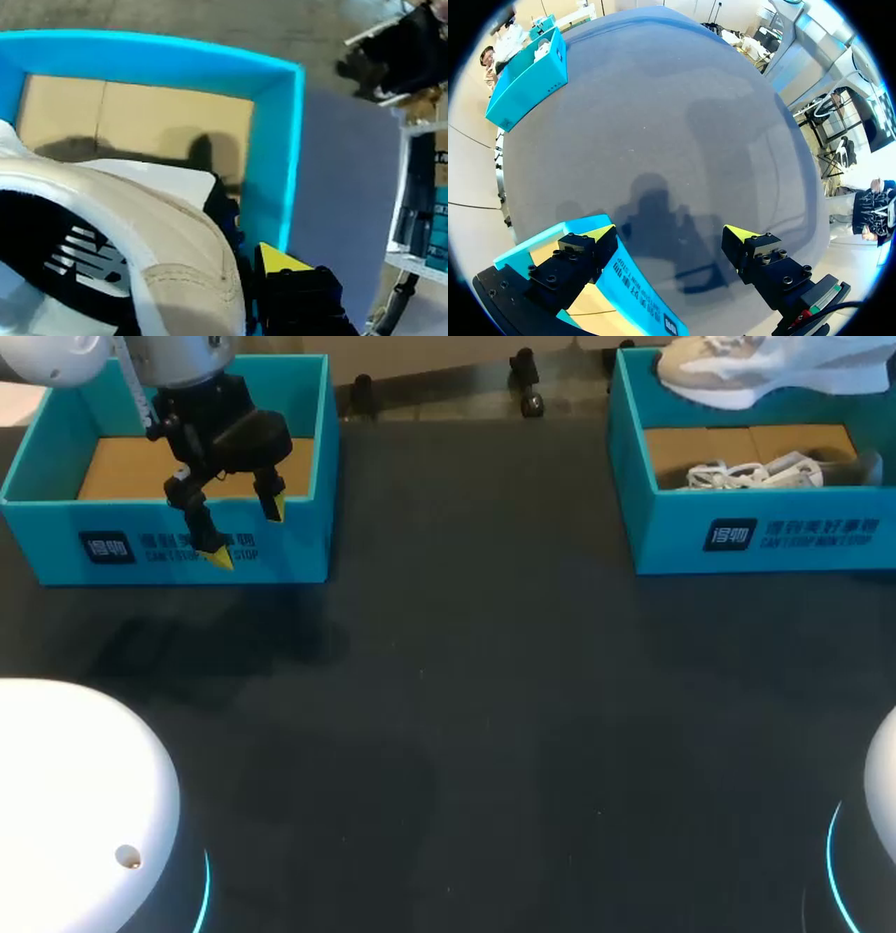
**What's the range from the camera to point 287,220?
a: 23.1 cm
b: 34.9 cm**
a

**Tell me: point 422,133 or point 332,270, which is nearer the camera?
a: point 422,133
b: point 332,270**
b

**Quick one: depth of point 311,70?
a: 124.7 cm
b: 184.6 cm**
a

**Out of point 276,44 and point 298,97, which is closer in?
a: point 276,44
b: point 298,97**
b

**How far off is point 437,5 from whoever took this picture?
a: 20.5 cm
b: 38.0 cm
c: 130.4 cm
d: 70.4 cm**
d

